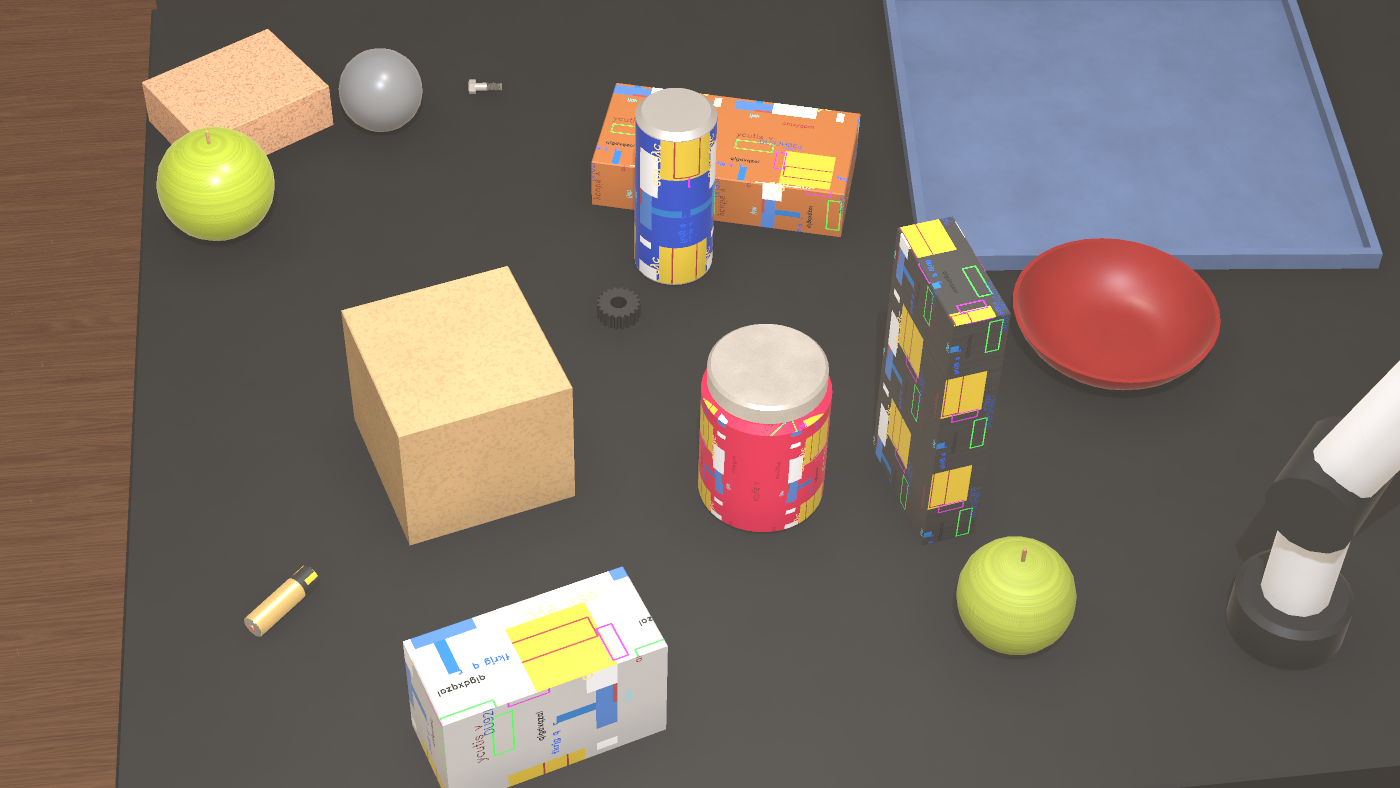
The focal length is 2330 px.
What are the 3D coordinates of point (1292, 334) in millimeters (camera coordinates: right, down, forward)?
(397, -40, 1561)

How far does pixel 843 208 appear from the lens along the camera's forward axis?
159.7 cm

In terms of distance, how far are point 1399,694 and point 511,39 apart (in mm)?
813

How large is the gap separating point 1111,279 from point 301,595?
22.98 inches

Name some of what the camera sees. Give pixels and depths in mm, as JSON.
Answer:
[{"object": "box", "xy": [538, 683], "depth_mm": 1250}, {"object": "jar", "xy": [764, 427], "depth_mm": 1360}]

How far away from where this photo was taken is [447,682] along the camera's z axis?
1.249 meters

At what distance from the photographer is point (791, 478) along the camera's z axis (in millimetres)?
1392

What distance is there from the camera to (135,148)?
2985mm

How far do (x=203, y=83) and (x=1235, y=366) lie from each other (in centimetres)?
74.5

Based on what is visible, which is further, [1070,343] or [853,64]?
[853,64]

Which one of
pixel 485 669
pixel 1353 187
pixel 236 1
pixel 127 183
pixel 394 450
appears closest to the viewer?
pixel 485 669

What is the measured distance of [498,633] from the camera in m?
1.273

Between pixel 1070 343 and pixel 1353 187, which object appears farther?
pixel 1353 187

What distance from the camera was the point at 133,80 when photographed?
3.079 metres

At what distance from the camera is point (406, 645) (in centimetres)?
126.6

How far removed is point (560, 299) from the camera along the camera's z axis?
1.568 m

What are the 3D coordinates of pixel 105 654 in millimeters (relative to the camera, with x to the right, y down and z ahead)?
(-619, 271, 2429)

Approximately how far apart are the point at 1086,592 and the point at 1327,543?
0.552 feet
